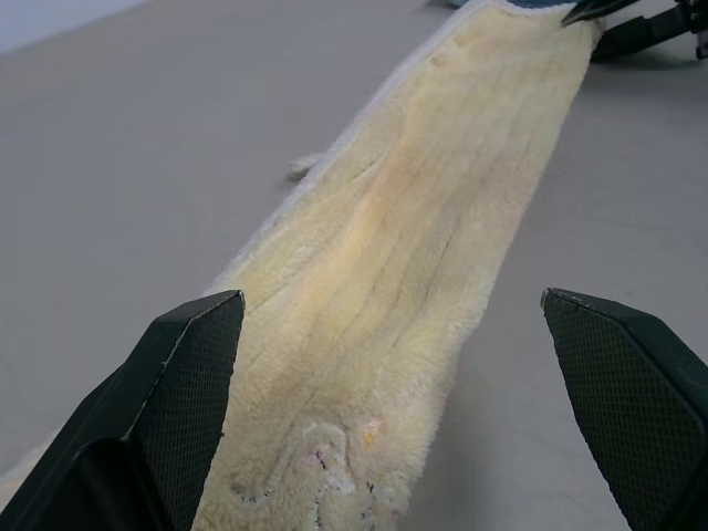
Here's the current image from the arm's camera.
real distance the spot at <574, 90> to the spot at <503, 198>: 118 mm.
closer one (the spot at <511, 114>, the spot at <677, 257>): The spot at <677, 257>.
the spot at <362, 204> depth: 192 mm.
the spot at <574, 90> z-depth: 263 mm.
measured depth of the spot at <355, 376>: 131 mm.
the spot at <503, 198> depth estimate: 201 mm.
distance from camera to the spot at <549, 132>: 235 mm.
